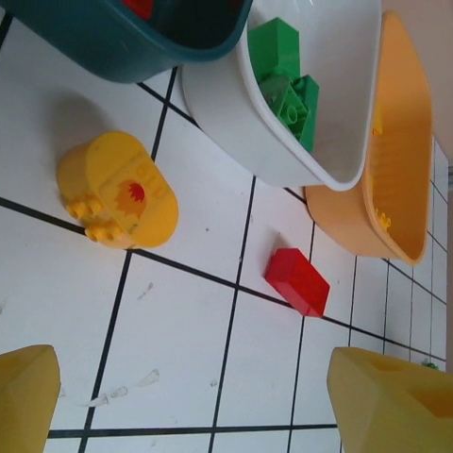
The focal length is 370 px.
Compared with the red lego near (295, 281), is the rounded yellow lego near (119, 200) further right or left in the photo?
=> left
With the rounded yellow lego near (119, 200) as the destination, does the red lego near (295, 281) travel closer to the camera or farther from the camera?
=> closer
Is the red lego near (295, 281) too wide relative to a 20 millimeters gripper opening?
=> yep
Where is the rounded yellow lego near (119, 200) vertically in the frame compared to the red lego near (295, 281), up or down?
=> up
